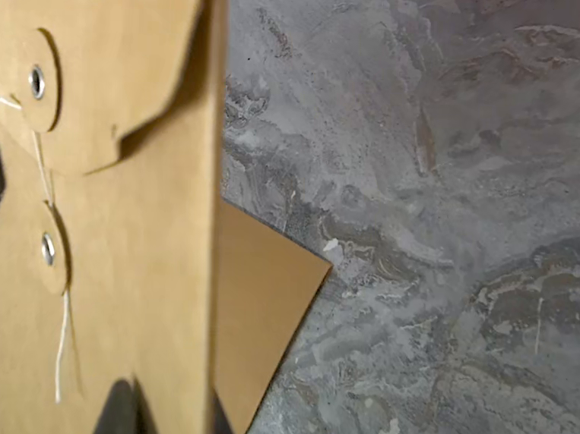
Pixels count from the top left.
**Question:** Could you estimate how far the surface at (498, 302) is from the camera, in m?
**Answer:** Relative to the camera, the surface at (498, 302) sits at a depth of 0.320 m.

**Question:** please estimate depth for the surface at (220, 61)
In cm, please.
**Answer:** In camera coordinates, the surface at (220, 61) has a depth of 5.8 cm.

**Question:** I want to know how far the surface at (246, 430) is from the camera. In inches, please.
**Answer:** In camera coordinates, the surface at (246, 430) has a depth of 15.4 in.

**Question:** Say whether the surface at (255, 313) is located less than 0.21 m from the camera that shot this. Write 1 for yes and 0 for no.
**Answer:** 0

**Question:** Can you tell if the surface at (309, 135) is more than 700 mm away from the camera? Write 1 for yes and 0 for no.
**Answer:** 0

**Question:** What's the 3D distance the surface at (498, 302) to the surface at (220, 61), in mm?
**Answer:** The distance of the surface at (498, 302) from the surface at (220, 61) is about 290 mm.

